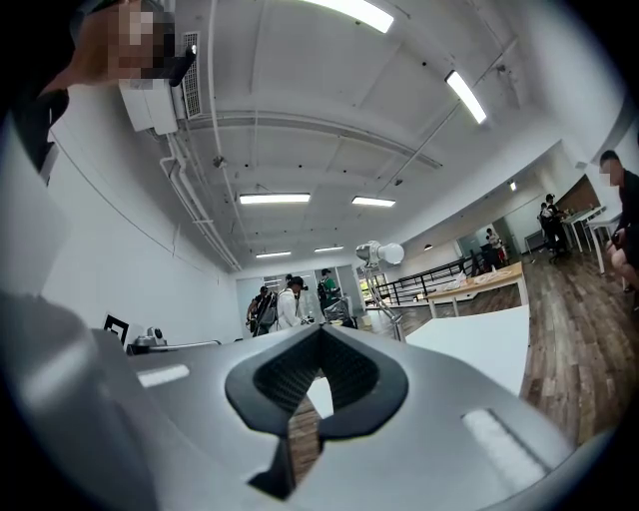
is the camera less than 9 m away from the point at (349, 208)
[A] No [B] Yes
B
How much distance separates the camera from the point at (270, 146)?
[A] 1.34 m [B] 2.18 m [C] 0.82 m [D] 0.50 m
B
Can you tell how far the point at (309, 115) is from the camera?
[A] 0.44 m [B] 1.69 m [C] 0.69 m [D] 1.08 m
B
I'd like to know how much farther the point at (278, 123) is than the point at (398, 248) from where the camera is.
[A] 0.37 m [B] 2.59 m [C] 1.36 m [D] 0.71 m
C
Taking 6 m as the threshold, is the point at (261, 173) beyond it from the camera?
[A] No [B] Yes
A
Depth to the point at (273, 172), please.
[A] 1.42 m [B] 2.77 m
B
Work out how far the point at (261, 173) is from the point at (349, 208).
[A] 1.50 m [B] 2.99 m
B
